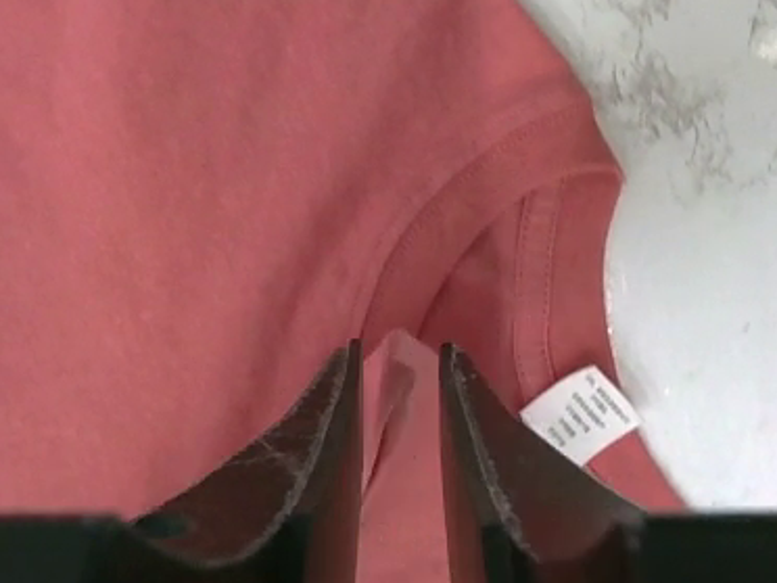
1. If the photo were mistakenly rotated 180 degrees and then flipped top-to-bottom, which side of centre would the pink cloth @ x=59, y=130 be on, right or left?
right
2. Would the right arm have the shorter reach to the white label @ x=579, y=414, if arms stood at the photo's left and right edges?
yes
